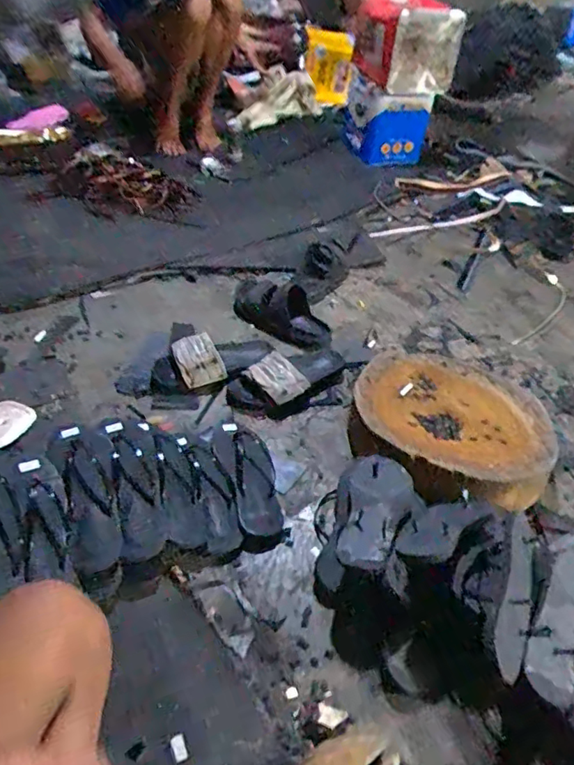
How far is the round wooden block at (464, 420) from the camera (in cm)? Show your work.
Edge pixels: (352, 393), (551, 475)
True size ≈ 38.6 cm
Size in pixels = sqrt((551 - 352)^2 + (475 - 393)^2) = 215 px
Focal length ≈ 550 px
Depth = focal length * true size / size in pixels = 550 * 38.6 / 215 = 98.7 cm
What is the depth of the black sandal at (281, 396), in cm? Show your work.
Edge pixels: (243, 414), (327, 349)
True size ≈ 20.9 cm
Size in pixels = sqrt((327 - 243)^2 + (414 - 349)^2) = 106 px
Depth = focal length * true size / size in pixels = 550 * 20.9 / 106 = 108.4 cm
